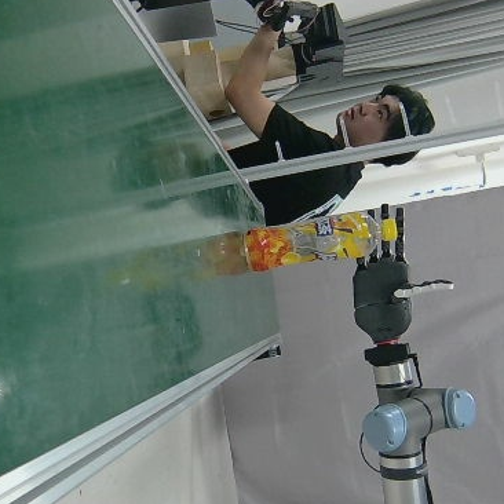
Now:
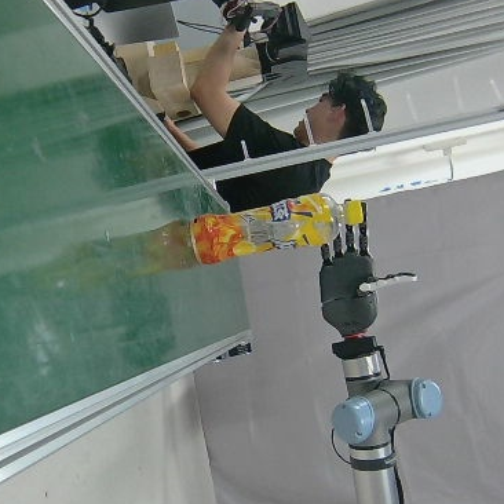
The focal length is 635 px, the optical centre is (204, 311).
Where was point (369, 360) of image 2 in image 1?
[402, 367]
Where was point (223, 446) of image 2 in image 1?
[247, 449]
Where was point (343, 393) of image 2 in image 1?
[373, 399]
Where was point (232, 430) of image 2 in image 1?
[256, 432]
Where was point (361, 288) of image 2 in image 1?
[396, 294]
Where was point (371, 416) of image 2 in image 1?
[403, 425]
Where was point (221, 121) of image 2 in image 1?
[256, 121]
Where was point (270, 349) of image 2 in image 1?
[298, 352]
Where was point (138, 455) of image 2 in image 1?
[166, 455]
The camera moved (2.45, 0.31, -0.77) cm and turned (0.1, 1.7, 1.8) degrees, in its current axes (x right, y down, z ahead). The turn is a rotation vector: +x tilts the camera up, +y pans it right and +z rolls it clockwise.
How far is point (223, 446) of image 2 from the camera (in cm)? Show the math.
In image 1: (247, 449)
Lens distortion: small
Without the rotation = (247, 449) rotated by (-0.1, -1.7, -1.8) degrees = (232, 449)
Shift in x = 232 - 223 = 9 px, too small to triangulate
Estimated depth ≈ 167.5 cm
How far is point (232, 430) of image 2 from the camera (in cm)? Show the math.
In image 1: (256, 432)
Lens distortion: small
Without the rotation = (256, 432) rotated by (-0.1, -1.7, -1.8) degrees = (241, 432)
Shift in x = 241 - 232 = 9 px, too small to triangulate
Estimated depth ≈ 167.0 cm
